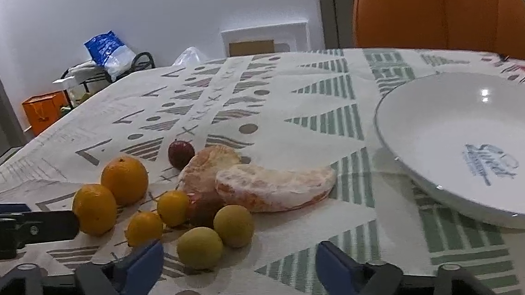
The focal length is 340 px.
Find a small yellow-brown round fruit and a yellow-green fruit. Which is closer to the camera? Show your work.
Small yellow-brown round fruit: pixel (173, 203), depth ≈ 23.9 cm
Yellow-green fruit: pixel (199, 246), depth ≈ 20.0 cm
Depths: 20.0 < 23.9
Closer to the camera: yellow-green fruit
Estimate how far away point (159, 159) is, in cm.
33.2
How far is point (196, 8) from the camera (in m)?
1.729
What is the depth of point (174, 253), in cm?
22.3
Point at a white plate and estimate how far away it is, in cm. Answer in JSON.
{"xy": [493, 147], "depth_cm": 23.4}
